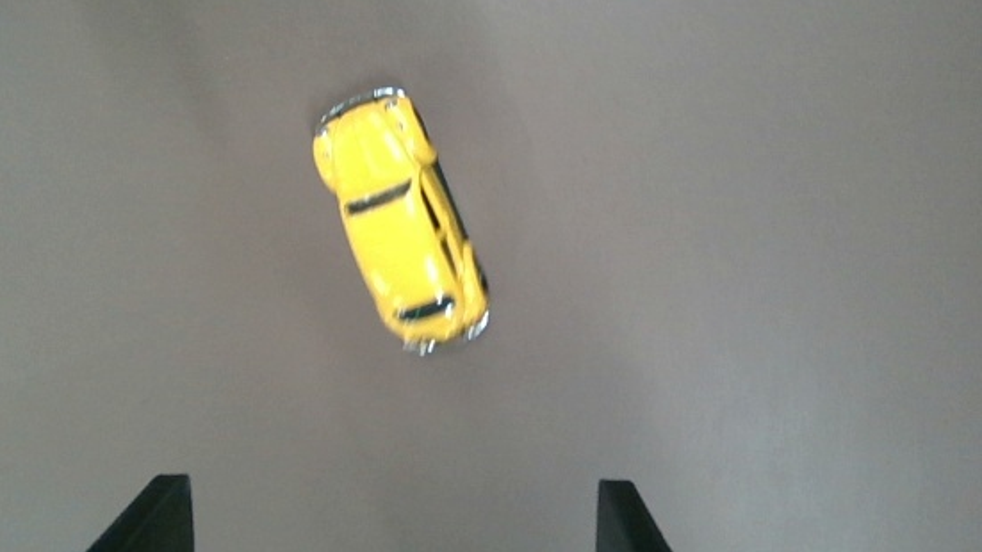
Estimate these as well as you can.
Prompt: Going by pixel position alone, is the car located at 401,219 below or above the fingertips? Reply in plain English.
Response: The car located at 401,219 appears above the fingertips in the image.

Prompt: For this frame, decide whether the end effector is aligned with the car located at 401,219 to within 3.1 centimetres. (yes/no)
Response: no

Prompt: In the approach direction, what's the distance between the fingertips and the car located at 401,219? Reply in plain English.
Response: Moving straight along its axis, the tool tip reaches the level of the car located at 401,219 after 11.4 centimetres.

